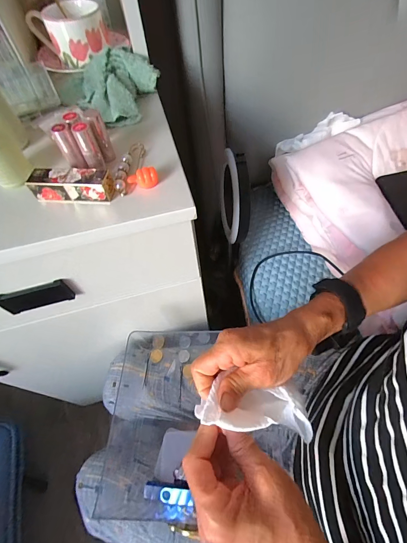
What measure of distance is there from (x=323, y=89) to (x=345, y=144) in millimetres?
138

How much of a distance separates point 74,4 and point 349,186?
501 mm

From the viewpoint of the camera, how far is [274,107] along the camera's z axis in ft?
1.78

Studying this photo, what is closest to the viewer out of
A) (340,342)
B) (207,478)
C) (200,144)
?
(207,478)

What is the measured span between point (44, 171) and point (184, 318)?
1.019 ft

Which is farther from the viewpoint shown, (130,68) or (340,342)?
(130,68)

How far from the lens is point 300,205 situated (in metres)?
0.56

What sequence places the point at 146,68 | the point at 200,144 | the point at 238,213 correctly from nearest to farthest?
the point at 146,68, the point at 238,213, the point at 200,144

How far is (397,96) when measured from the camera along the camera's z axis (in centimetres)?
68.9

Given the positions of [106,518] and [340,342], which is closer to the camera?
[340,342]

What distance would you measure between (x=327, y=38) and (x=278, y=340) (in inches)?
19.75

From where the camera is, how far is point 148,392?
1.504ft

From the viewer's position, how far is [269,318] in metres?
0.56

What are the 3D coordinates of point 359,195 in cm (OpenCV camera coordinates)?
(26.4, -13.0, 47.0)

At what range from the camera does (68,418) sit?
915 mm

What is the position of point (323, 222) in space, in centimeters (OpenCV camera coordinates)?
(21.7, -8.9, 50.8)

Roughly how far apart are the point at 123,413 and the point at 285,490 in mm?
334

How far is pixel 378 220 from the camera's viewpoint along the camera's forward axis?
45.0cm

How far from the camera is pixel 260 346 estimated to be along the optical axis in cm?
25.7

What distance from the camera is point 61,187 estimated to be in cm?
27.2

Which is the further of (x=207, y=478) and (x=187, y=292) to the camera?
(x=187, y=292)

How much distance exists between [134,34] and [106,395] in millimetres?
515

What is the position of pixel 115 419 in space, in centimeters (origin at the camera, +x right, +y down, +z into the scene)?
(-14.3, 23.8, 49.3)
